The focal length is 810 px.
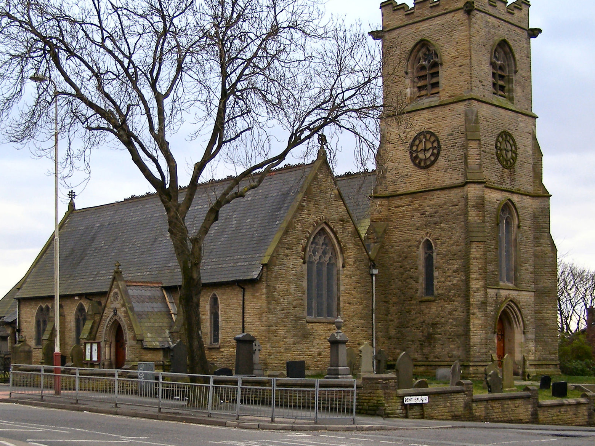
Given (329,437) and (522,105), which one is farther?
(522,105)

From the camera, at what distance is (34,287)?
42.9 m

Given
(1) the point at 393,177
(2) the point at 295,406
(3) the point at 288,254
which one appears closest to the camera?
(2) the point at 295,406

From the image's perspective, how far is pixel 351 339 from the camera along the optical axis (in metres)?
33.3

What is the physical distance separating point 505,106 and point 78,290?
2137cm

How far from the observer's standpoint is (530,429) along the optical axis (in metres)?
22.6

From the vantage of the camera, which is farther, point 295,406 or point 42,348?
point 42,348

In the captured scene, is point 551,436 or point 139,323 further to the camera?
point 139,323

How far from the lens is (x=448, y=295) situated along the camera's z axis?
3331 cm

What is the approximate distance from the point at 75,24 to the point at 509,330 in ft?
70.7

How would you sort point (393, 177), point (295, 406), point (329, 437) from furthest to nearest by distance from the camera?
point (393, 177)
point (295, 406)
point (329, 437)

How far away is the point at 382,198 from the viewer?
120ft

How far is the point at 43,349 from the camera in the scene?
129ft

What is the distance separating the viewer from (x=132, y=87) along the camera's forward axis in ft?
76.1

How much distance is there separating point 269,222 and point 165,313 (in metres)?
5.87

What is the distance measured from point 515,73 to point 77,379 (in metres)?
23.4

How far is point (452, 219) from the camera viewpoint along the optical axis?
1324 inches

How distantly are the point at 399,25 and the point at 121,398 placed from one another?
22.0 meters

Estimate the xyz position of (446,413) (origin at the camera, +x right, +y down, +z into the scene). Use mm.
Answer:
(4346, 5544, 23596)

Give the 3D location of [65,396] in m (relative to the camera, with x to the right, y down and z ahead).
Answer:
(-6.88, 5.14, 23.92)

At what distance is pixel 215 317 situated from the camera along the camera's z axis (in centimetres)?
3230

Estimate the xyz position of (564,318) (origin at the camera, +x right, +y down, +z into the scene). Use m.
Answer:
(24.57, 8.84, 74.99)

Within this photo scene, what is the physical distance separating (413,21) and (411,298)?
1211 cm
